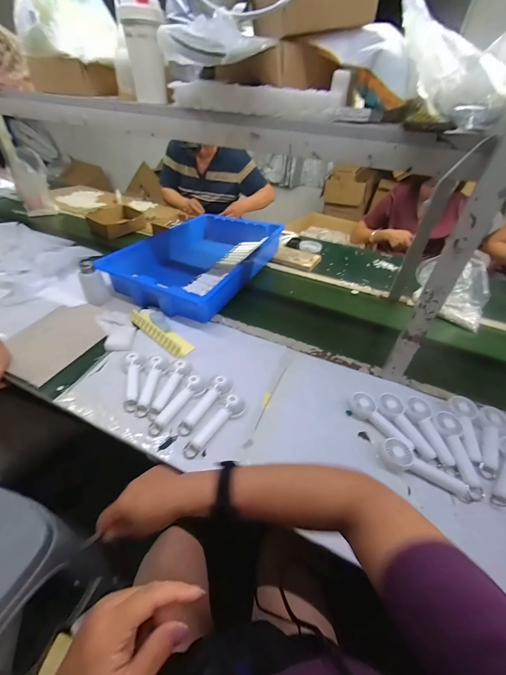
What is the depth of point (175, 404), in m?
0.587
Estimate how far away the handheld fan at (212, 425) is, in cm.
57.0
